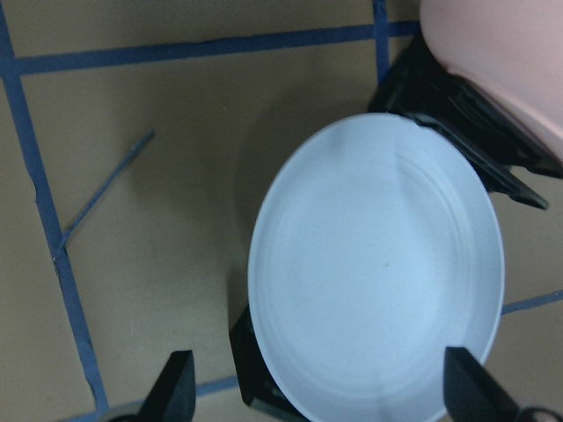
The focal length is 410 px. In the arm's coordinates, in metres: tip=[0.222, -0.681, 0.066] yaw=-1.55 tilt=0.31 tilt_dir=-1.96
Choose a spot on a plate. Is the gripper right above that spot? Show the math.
Plate: pixel (376, 261)
Going straight down, the gripper lands at: (265, 280)
Gap right in the image ~ 0.074 m
Gap up in the image ~ 0.000 m
Image right, in the arm's axes = (cos(yaw), sin(yaw)) = (cos(-1.55), sin(-1.55)) = (0.021, -1.000)
Image up, in the arm's axes = (-sin(yaw), cos(yaw)) = (1.000, 0.021)
Move = gap right * image right + gap up * image up = 0.074 * (0.021, -1.000) + 0.000 * (1.000, 0.021) = (0.002, -0.074) m
Goal = tip + move = (0.222, -0.681) + (0.002, -0.074) = (0.224, -0.755) m
Length of the move = sqrt(0.002**2 + (-0.074)**2) = 0.074 m
Lined up (within 0.02 m)? 0.074 >= 0.02, so no
